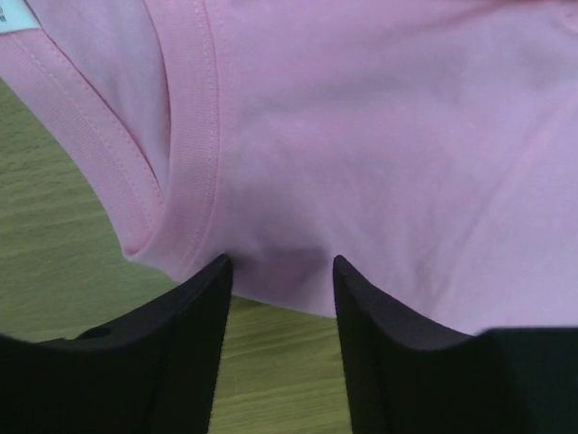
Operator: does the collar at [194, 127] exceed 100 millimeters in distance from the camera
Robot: yep
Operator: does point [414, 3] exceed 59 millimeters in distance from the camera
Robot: yep
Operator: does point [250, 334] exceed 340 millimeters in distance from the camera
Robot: nope
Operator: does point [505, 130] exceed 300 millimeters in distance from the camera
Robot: nope
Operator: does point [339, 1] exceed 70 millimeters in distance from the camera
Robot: yep
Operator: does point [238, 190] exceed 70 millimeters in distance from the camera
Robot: yep
